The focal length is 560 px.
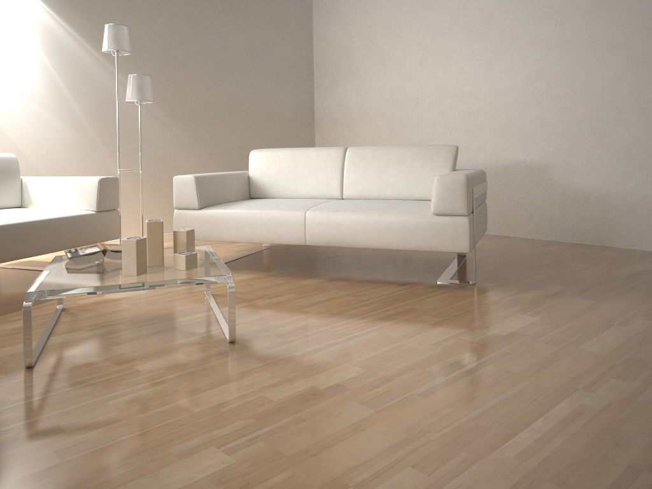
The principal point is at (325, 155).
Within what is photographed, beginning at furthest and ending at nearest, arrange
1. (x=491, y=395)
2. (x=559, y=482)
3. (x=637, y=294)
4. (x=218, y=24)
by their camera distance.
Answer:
(x=218, y=24) → (x=637, y=294) → (x=491, y=395) → (x=559, y=482)

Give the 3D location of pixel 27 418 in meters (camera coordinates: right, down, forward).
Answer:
(-0.80, 0.71, 1.49)

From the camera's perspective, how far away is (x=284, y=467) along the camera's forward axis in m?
1.24

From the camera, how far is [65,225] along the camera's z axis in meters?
3.07

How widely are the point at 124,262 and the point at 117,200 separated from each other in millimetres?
1464

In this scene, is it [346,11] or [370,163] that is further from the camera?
[346,11]

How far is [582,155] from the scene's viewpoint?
4.08 m

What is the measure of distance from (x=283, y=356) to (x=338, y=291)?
0.91 meters

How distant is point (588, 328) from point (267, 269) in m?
1.83

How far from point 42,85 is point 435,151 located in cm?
299

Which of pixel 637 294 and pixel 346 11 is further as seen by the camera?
pixel 346 11

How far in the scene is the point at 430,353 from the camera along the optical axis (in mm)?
1920

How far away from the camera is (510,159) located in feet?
14.7

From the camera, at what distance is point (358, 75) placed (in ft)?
18.7

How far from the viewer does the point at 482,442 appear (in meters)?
1.33

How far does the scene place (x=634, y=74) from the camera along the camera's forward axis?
3.82m

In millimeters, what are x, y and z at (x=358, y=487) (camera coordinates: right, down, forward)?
(68, 691, 1160)

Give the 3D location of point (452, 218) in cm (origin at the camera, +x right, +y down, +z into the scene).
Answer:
(63, 32, 279)

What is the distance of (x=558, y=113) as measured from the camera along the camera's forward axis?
4204 millimetres

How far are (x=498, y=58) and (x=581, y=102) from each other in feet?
2.54

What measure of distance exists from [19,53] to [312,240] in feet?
9.00

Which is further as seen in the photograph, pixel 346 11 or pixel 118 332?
pixel 346 11

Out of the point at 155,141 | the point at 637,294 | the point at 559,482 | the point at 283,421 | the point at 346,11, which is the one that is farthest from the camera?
the point at 346,11
